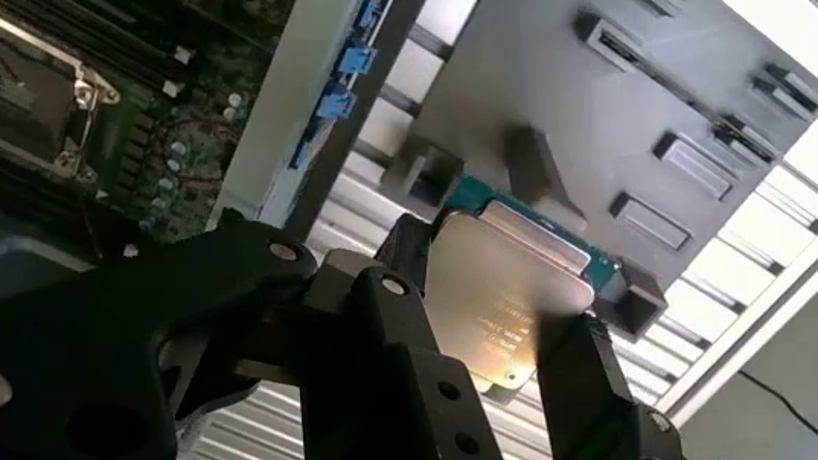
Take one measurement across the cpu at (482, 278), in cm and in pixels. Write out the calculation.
Actual size ≈ 3.4 cm
Edges: (433, 237), (537, 324)
Apparent size = √((537 - 433)² + (324 - 237)²) = 136 px
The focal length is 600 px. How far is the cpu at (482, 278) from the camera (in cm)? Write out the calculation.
Depth = focal length · actual size / apparent size = 600 · 3.4 / 136 = 15.0 cm
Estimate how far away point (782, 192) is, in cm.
41.6
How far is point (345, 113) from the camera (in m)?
0.256
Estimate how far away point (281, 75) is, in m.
0.208
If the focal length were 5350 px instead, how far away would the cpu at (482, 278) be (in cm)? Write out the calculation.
Depth = focal length · actual size / apparent size = 5350 · 3.4 / 136 = 133.8 cm
